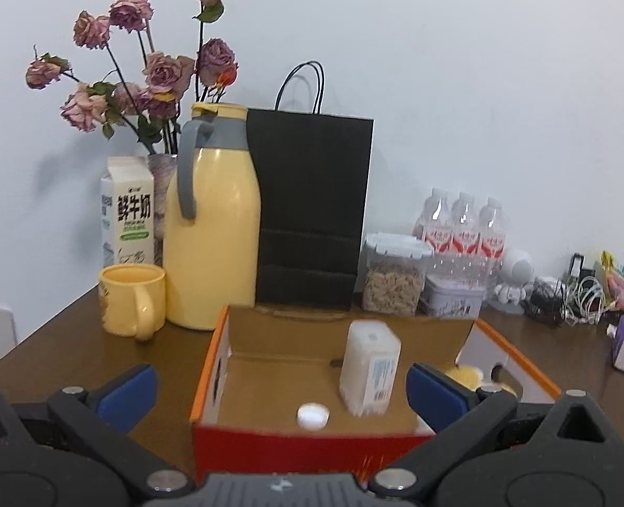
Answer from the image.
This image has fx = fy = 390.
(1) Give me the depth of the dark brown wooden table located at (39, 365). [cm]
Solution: Maybe 37.0 centimetres.
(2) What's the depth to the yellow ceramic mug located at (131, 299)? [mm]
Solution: 464 millimetres, roughly.
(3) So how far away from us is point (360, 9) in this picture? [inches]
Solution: 26.8 inches, roughly.
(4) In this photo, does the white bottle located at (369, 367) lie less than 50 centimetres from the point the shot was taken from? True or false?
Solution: True
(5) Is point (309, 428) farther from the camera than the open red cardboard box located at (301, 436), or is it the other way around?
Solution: That's point (309, 428).
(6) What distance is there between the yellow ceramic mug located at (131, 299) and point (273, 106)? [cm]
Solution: Roughly 45.8 centimetres.
